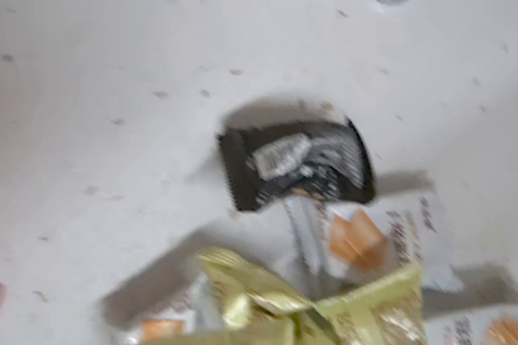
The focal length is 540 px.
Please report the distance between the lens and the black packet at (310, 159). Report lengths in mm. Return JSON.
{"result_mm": 266}
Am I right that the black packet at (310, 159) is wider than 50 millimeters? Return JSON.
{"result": false}
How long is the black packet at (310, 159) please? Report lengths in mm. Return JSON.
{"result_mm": 71}
